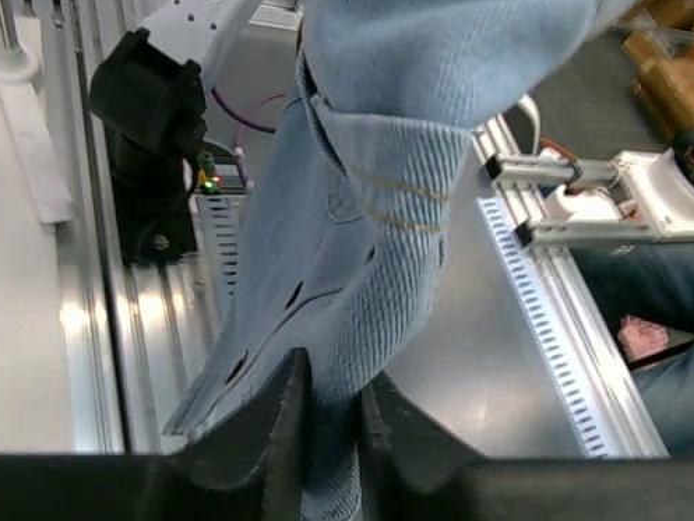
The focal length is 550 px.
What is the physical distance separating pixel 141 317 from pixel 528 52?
0.43m

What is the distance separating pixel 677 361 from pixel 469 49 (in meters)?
1.02

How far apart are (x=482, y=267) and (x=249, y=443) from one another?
0.63 meters

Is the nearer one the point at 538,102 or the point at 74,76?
the point at 74,76

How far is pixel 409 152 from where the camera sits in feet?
0.36

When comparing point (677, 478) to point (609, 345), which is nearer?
point (677, 478)

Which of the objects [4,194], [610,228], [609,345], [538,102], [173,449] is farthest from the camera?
[538,102]

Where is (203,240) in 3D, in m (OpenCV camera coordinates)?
(-0.144, -0.019, 0.544)

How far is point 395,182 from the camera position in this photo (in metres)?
0.11

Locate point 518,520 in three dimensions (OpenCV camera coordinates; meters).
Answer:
(0.010, 0.015, 0.031)

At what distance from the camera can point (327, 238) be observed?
0.16m

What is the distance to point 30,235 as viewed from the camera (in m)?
0.48

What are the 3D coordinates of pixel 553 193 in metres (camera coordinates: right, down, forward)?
(0.304, -0.098, 0.810)

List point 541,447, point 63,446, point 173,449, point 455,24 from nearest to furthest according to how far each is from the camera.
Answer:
point 455,24
point 63,446
point 173,449
point 541,447

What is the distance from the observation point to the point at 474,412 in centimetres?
56.8

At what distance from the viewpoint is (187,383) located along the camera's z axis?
0.47 metres

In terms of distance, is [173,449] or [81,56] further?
[81,56]

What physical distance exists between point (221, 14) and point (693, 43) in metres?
3.56

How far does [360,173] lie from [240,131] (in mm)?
550

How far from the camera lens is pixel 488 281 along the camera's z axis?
0.68 metres

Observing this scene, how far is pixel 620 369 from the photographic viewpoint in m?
0.69

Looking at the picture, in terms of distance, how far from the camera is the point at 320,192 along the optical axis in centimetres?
16.7

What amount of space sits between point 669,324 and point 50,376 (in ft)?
3.54
